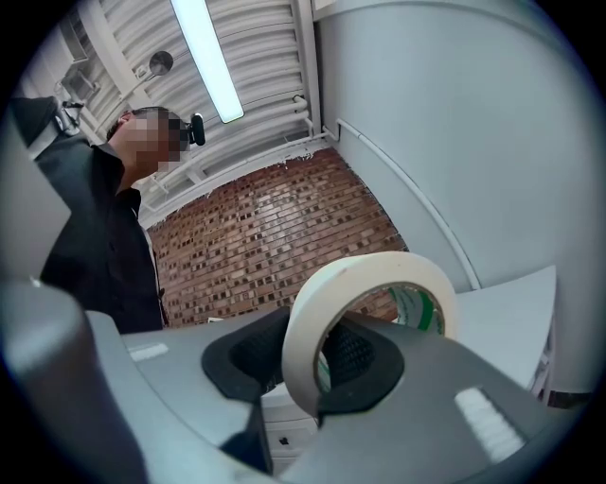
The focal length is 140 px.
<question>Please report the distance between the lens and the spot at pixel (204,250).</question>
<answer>44.6 inches.</answer>
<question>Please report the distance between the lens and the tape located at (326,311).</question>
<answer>2.7 inches.</answer>
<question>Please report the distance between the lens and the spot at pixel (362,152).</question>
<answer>41.6 inches.</answer>
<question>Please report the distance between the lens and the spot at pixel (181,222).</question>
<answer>51.6 inches.</answer>
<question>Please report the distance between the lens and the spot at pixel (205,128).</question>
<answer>46.0 inches.</answer>
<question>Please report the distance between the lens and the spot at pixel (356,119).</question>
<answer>35.7 inches.</answer>
